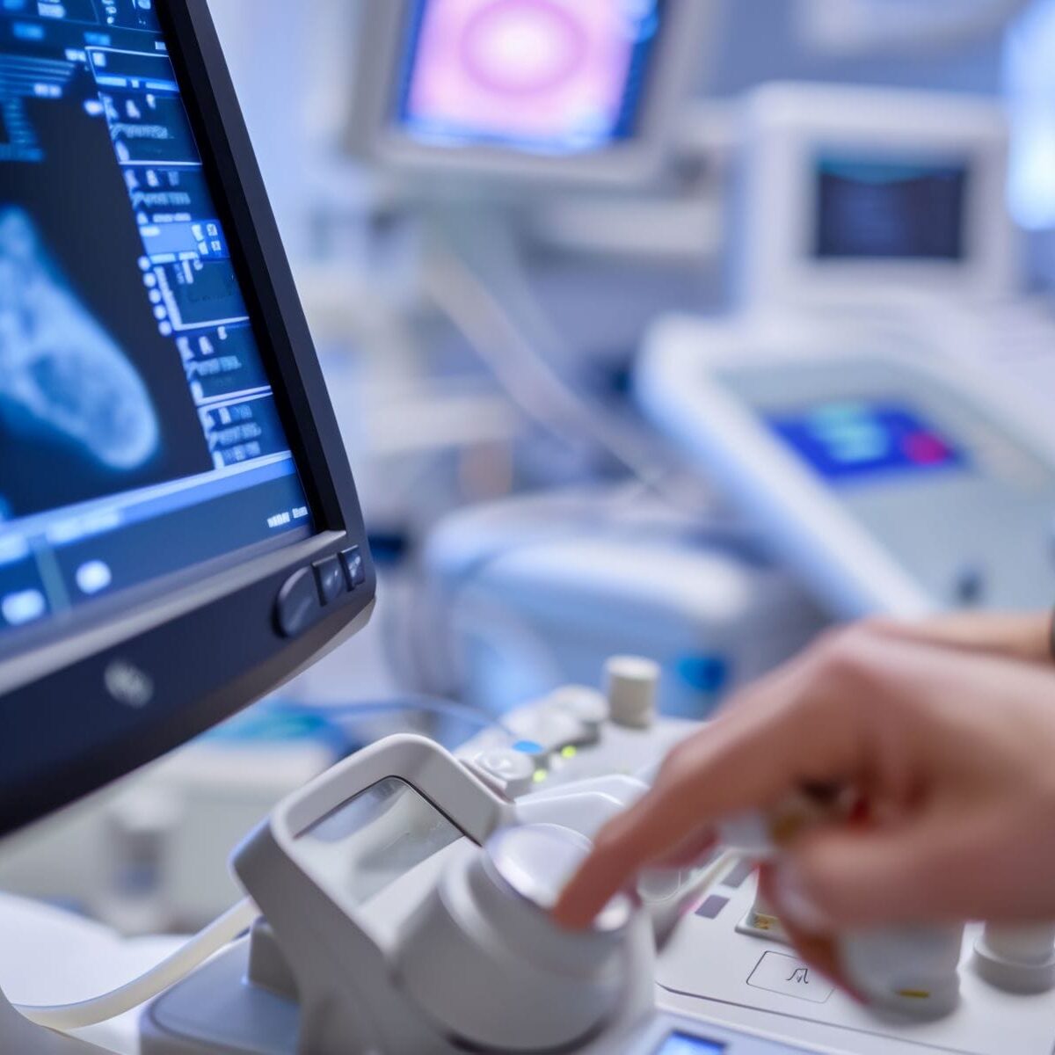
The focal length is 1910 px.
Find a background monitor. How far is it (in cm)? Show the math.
Pixel: (872, 197)
Edges: (738, 193), (1006, 204)
Apparent span = sqrt((1006 - 738)**2 + (204 - 193)**2) = 268 px
Physical span ~ 32.0 cm
Depth = focal length * physical span / apparent span = 1910 * 32.0 / 268 = 228.1 cm
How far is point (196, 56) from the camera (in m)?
1.110
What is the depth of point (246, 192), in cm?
112.4
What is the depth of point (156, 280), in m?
1.060
